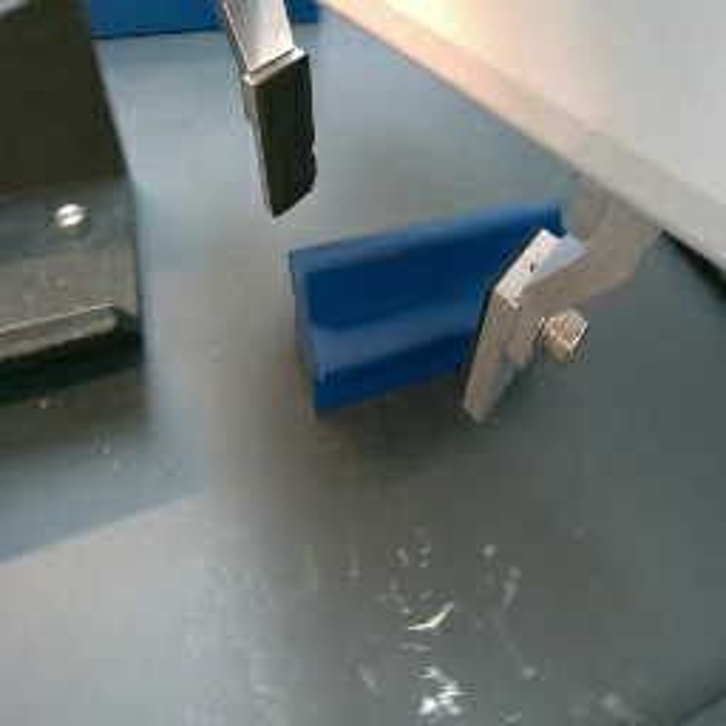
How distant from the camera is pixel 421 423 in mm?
160

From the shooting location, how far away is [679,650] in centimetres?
12.9

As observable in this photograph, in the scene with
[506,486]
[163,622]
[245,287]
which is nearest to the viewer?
[163,622]

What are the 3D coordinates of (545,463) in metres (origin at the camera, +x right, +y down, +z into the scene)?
(0.068, 0.027, 0.156)

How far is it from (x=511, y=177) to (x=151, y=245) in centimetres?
18.3

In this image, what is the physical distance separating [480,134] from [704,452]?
0.165 meters

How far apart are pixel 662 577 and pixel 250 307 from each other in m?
0.161

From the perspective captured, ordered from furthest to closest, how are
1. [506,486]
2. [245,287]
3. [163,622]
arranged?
[245,287]
[506,486]
[163,622]

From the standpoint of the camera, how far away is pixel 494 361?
0.405 ft

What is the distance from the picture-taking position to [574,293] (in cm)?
9.9

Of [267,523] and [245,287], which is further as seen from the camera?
[245,287]

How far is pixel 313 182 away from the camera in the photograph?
17.1 centimetres

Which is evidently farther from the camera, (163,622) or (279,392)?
(279,392)

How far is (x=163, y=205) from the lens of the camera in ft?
0.677

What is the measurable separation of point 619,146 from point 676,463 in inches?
5.40

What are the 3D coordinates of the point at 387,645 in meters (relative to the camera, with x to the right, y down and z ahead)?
(0.009, 0.060, 0.125)

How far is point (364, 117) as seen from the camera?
25.5 cm

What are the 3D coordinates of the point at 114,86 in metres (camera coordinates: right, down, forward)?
(-0.138, -0.120, 0.253)

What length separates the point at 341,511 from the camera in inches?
5.61

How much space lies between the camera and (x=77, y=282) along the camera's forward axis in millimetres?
170

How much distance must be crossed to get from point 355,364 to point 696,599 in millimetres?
120

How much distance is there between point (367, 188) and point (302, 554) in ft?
0.469

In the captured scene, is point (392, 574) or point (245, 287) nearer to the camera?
point (392, 574)
